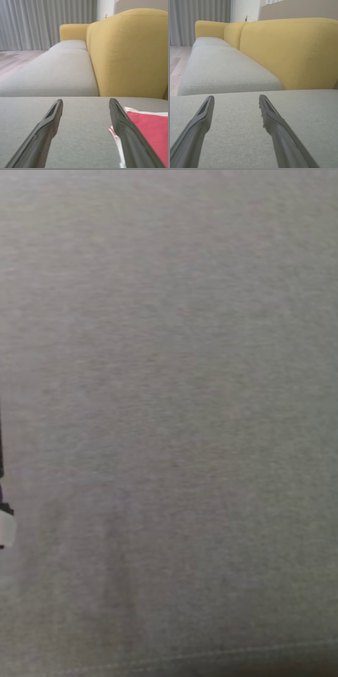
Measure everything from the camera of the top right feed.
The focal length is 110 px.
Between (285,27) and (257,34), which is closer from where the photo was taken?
(285,27)

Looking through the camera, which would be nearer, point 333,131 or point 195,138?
point 195,138

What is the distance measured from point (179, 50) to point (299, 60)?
9.255 ft

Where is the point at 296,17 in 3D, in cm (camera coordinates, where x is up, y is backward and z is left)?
(58.8, -108.0, -36.9)

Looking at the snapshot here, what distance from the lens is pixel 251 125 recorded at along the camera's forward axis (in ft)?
0.854

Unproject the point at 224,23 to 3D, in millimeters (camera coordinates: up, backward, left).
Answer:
(1370, -2555, 662)

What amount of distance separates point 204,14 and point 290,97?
3.573m

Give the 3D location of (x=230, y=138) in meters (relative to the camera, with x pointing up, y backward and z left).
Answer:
(-0.109, -0.219, 0.047)

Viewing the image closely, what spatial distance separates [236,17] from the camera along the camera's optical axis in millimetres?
2650

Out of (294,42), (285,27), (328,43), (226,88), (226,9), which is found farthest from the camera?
(226,9)

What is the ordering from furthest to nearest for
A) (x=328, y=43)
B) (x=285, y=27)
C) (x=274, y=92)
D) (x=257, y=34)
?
(x=257, y=34) → (x=285, y=27) → (x=328, y=43) → (x=274, y=92)

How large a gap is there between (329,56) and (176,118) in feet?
2.332

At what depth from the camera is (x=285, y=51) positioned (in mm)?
735

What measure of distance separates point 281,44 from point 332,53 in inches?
11.04

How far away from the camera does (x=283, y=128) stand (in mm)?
73

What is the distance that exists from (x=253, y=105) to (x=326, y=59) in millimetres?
500

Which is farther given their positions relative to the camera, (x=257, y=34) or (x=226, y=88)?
(x=257, y=34)

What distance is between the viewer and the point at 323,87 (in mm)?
722

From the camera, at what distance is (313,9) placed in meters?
0.929

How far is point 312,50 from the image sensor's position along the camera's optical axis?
60.2cm

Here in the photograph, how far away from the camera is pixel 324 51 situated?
0.608m

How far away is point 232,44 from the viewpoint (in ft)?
5.950

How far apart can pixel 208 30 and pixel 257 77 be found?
236.9 centimetres
